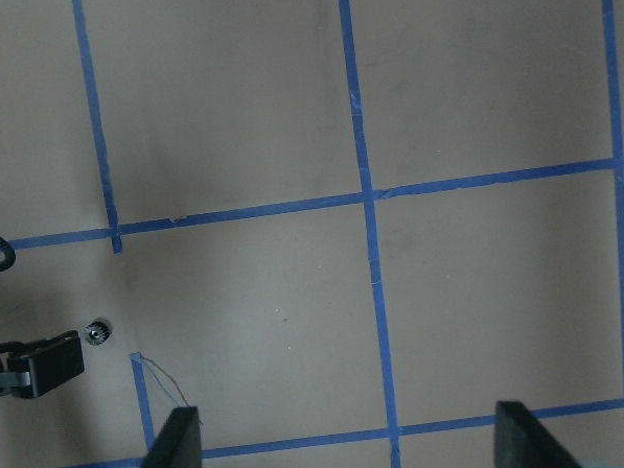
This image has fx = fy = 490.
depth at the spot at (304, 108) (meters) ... 0.45
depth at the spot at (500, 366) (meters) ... 0.48
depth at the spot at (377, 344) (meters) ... 0.48
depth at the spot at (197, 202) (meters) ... 0.46
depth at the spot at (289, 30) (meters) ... 0.45
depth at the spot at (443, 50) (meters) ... 0.45
